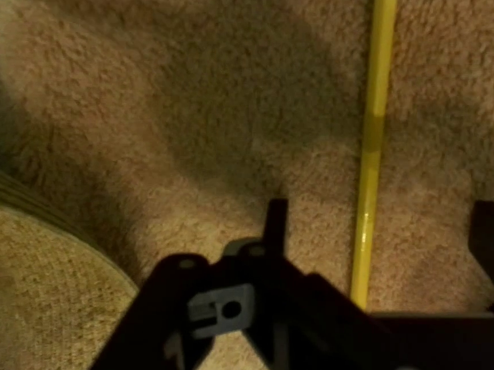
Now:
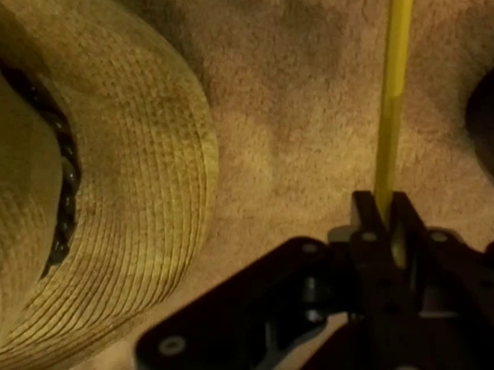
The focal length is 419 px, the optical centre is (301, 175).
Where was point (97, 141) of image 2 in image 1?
[6, 337]
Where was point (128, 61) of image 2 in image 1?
[58, 259]
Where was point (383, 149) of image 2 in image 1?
moved
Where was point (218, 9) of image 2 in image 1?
[184, 203]
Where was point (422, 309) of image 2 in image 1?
on the gripper
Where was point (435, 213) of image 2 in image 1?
out of view
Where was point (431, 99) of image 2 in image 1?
hidden
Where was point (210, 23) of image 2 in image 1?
[173, 217]
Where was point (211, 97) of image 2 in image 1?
hidden
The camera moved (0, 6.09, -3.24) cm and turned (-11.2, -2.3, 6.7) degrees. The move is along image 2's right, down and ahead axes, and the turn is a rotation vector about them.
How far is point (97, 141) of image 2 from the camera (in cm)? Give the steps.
Match in image 1: (6, 337)
Lens distortion: small
With the camera's turn undone = (6, 337) rotated by (11.2, 2.3, -6.7) degrees = (61, 275)
Parallax in y = 275 - 141 = 134 px
Pixels from centre = 275 - 175 = 100 px
Depth = (focal length × move down - pixels from centre × move ahead) / parallax = (419 × 6.09 - 100 × (-3.24)) / 134 = (2551.71 - (-324)) / 134 = 2875.71 / 134 = 21.5 cm
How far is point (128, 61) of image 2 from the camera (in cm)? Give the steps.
Match in image 1: (58, 259)
Lens distortion: small
With the camera's turn undone = (58, 259) rotated by (11.2, 2.3, -6.7) degrees = (92, 201)
Parallax in y = 201 - 61 = 140 px
Pixels from centre = 201 - 175 = 26 px
Depth = (focal length × move down - pixels from centre × move ahead) / parallax = (419 × 6.09 - 26 × (-3.24)) / 140 = (2551.71 - (-84.24)) / 140 = 2635.95 / 140 = 18.8 cm
